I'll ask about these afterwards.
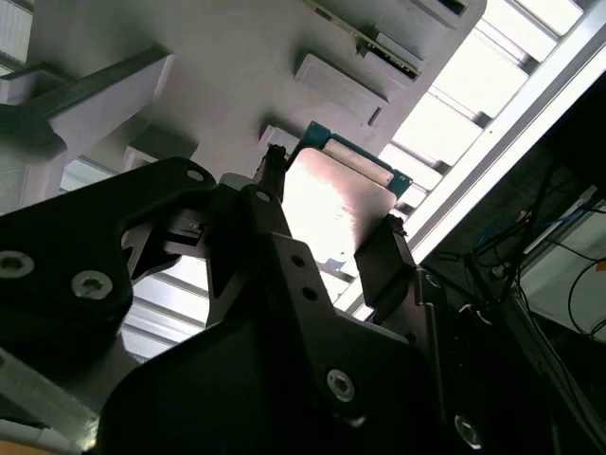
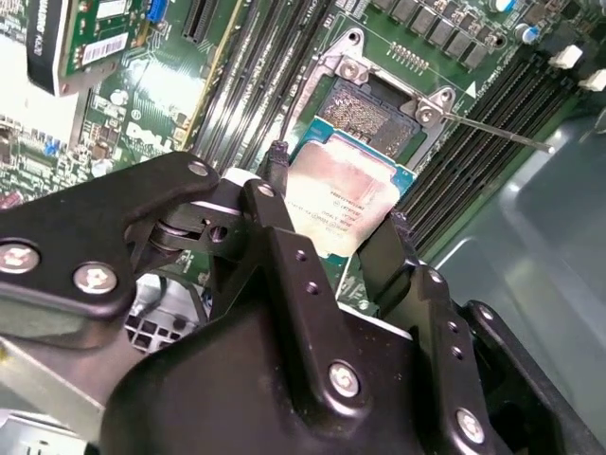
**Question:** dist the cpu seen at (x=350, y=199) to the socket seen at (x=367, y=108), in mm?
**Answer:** 74 millimeters

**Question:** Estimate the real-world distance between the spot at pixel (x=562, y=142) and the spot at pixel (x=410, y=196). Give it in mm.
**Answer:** 83 millimeters

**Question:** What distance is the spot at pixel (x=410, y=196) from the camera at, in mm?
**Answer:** 222 millimeters

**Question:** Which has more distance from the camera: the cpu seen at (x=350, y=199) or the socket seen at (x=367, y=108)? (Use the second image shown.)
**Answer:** the socket

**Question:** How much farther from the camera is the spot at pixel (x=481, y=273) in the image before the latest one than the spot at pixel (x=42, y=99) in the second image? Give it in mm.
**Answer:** 1061 millimeters

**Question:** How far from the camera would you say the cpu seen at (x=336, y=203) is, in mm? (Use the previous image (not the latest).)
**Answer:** 141 millimeters

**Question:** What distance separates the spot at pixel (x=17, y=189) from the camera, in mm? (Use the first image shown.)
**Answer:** 112 millimeters

